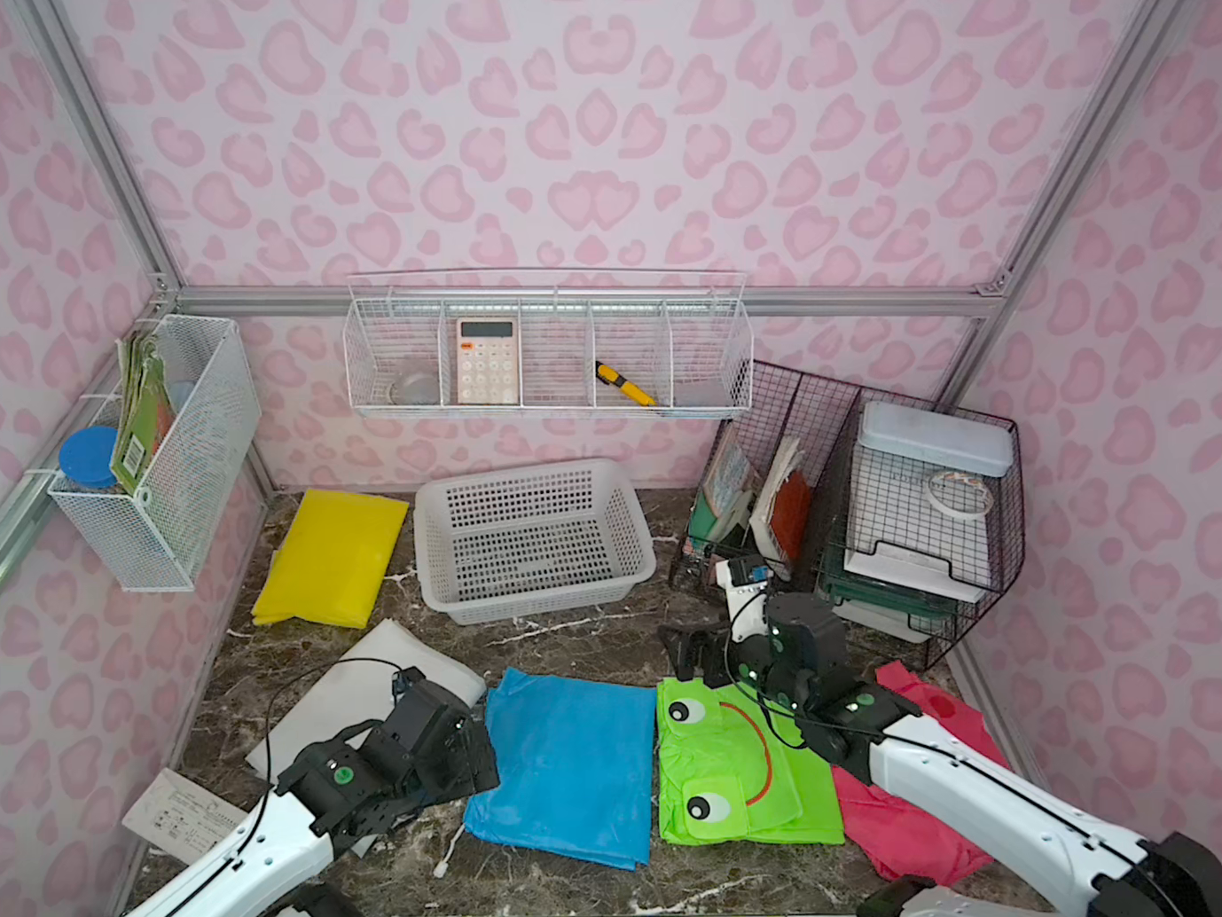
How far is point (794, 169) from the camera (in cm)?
86.2
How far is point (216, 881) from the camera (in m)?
0.47
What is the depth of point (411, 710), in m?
0.60
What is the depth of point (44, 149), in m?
0.74
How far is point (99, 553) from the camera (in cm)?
76.9
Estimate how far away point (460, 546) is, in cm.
114.6
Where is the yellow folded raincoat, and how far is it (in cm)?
(332, 566), 111.8 cm
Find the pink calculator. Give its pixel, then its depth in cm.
(487, 349), 95.3 cm
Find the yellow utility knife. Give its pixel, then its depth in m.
(606, 373), 0.997 m
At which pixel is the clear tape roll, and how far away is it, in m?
(411, 387), 0.940 m
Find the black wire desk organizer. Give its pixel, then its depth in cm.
(894, 523), 89.8 cm
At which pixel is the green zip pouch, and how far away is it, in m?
(833, 586), 0.959 m
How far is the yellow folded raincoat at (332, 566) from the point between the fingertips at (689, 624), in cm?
61.5
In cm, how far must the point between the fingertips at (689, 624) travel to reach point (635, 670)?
18.7
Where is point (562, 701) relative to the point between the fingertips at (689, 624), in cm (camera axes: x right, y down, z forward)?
-15.8, 11.7, 8.9
